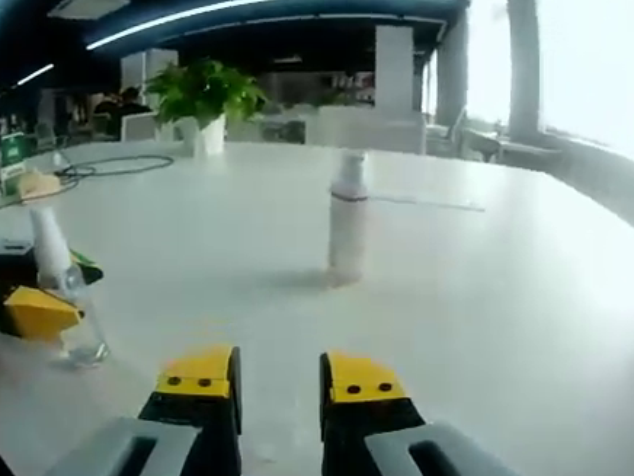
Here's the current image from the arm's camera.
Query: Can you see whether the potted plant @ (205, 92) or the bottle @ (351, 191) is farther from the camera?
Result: potted plant
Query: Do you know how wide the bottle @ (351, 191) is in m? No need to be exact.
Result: 0.03
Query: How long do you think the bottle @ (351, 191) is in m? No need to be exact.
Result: 0.12
